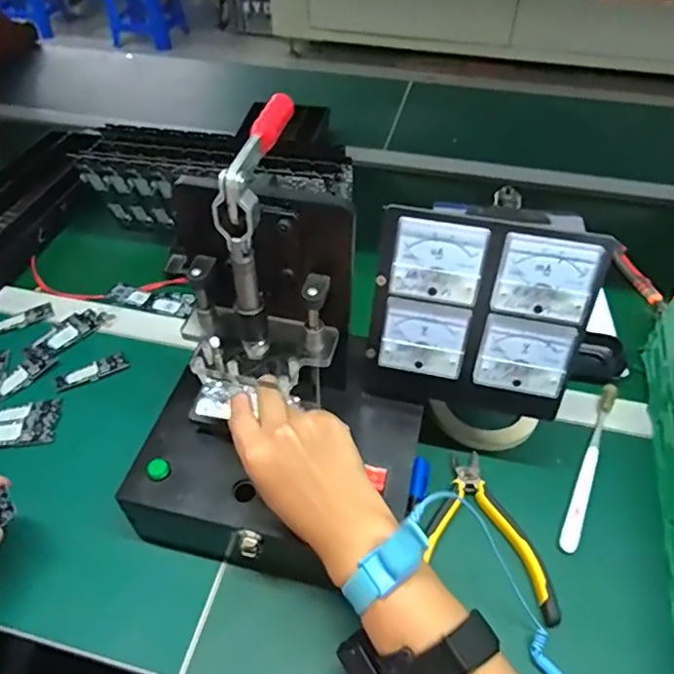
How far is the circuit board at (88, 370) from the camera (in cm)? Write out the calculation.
Opposite edges: (56, 386), (125, 359)
Real size across the view ≈ 7.9 cm
Size in pixels = √((125 − 56)² + (386 − 359)²) = 74 px
Focal length ≈ 550 px
Depth = focal length × real size / size in pixels = 550 × 7.9 / 74 = 58.7 cm
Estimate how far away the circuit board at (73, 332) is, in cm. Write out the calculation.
Opposite edges: (42, 351), (103, 312)
Real size across the view ≈ 8.1 cm
Size in pixels = √((103 − 42)² + (351 − 312)²) = 72 px
Depth = focal length × real size / size in pixels = 550 × 8.1 / 72 = 61.9 cm
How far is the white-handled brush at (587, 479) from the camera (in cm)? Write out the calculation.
Opposite edges: (609, 383), (565, 553)
Real size across the view ≈ 16.1 cm
Size in pixels = √((609 − 565)² + (553 − 383)²) = 176 px
Depth = focal length × real size / size in pixels = 550 × 16.1 / 176 = 50.3 cm
